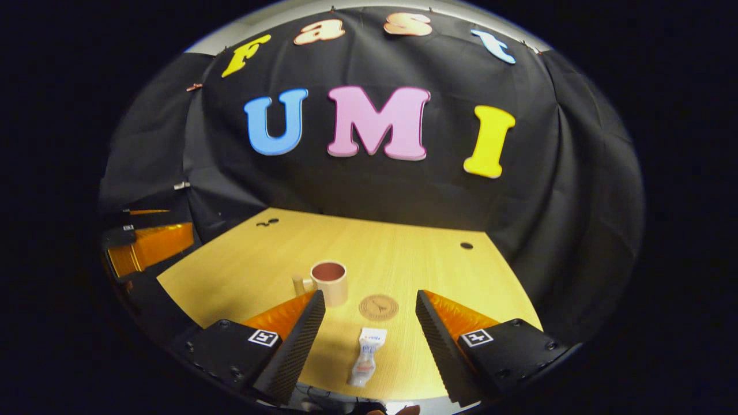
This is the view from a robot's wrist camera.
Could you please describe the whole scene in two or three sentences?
A wide-angle view shows a light wooden table with a mug, a round coaster and a small white-and-clear item on it, with gripper fingers reaching in from the bottom. Behind the table hangs a black cloth decorated with large colourful letters.
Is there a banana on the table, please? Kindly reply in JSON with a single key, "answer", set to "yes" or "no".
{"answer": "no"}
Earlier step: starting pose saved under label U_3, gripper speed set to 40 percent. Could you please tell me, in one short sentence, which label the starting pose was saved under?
The starting pose was saved under label U_3.
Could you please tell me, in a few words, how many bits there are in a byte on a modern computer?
Eight bits
Who's closer to the camera, the wooden desktop @ (403, 259) or the round cork coaster @ (378, 307)? Format: JSON
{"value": "round cork coaster"}
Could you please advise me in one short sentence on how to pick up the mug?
Grip the mug gently by its handle or sides and keep it upright.
